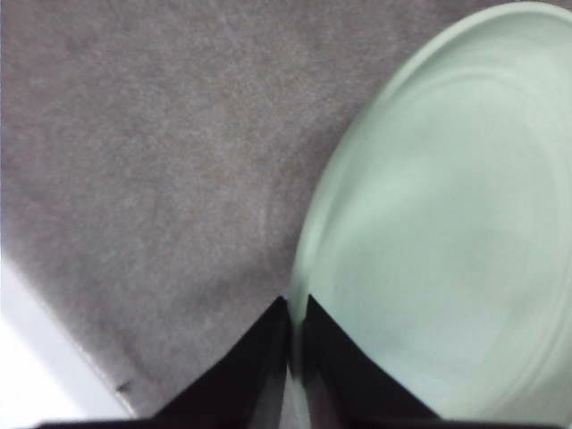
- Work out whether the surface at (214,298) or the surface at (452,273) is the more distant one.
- The surface at (214,298).
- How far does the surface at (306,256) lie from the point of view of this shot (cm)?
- Approx. 11.1 centimetres.
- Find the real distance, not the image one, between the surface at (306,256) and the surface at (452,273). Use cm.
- Approx. 8.7 centimetres.
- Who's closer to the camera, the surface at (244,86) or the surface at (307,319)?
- The surface at (307,319).
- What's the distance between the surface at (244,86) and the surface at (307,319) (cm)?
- Approx. 13.0 centimetres.
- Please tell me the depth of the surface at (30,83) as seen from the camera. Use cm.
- Approx. 18.1 centimetres.
